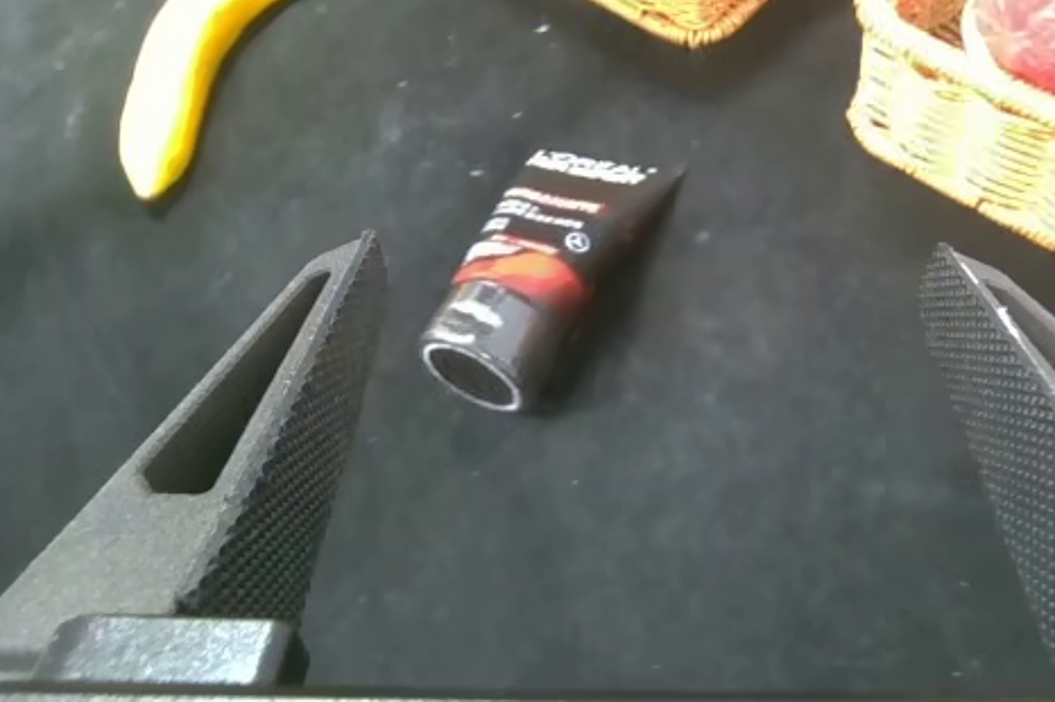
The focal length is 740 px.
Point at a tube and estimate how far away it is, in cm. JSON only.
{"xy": [580, 204], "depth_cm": 30.4}
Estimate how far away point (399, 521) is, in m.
0.288
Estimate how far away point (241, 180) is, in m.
0.395
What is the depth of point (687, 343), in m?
0.289
